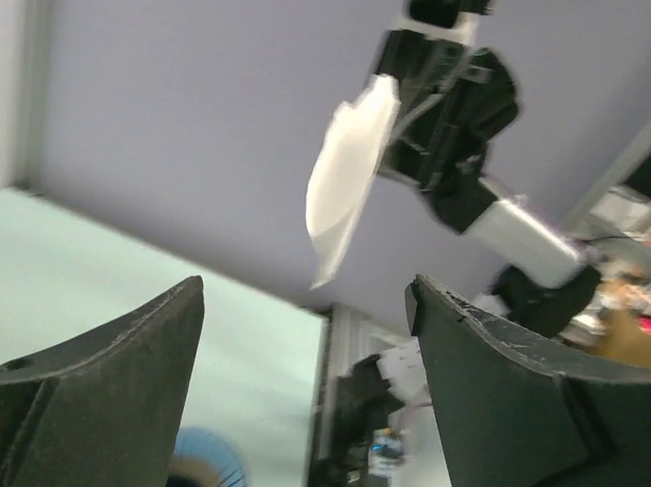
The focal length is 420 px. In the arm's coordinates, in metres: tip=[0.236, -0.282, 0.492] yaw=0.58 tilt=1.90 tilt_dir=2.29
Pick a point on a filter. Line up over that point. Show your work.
Filter: pixel (205, 460)
Going straight down, the gripper lands at: (307, 283)
Gap right in the picture ≈ 0.020 m, ignoring height (the point only appears left of the landing spot because of the viewpoint)
Gap up in the picture ≈ 0.114 m, ignoring height (the point only appears below the landing spot because of the viewpoint)
Picture right, in the arm's axes = (cos(yaw), sin(yaw)) = (cos(0.58), sin(0.58)) = (0.836, 0.548)
Picture up, in the arm's axes = (-sin(yaw), cos(yaw)) = (-0.548, 0.836)
Move = gap right × picture right + gap up × picture up = 0.020 × (0.836, 0.548) + 0.114 × (-0.548, 0.836) = (-0.046, 0.106) m
Goal = tip + move = (0.236, -0.282) + (-0.046, 0.106) = (0.190, -0.176) m
Length of the move = √((-0.046)² + 0.106²) = 0.116 m
Lined up to begin with (within 0.02 m)? 0.116 ≥ 0.02, so no
